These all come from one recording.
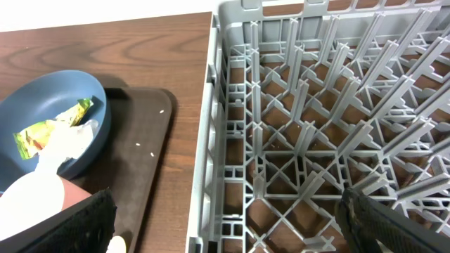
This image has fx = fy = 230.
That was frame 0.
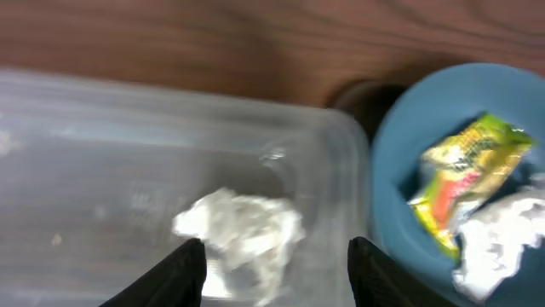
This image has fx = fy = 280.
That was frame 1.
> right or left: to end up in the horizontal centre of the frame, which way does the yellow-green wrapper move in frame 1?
Left
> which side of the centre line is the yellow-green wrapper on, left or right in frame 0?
Left
